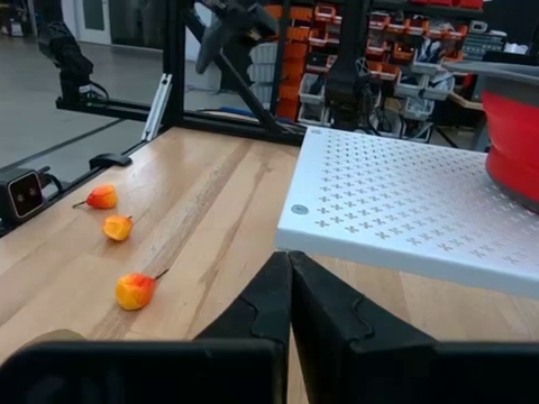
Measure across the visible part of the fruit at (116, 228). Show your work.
Physical span ≈ 3.0 cm
Edges: (102, 228), (131, 228)
Span in the image = 131 - 102 = 29 px
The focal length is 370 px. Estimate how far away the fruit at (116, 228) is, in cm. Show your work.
Distance = focal length × physical span / span in the image = 370 × 3.0 / 29 = 38.3 cm
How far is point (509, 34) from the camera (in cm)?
421.3
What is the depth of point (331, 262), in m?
0.40
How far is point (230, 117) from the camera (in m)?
0.83
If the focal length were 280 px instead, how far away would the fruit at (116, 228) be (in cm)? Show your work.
Distance = focal length × physical span / span in the image = 280 × 3.0 / 29 = 29.0 cm
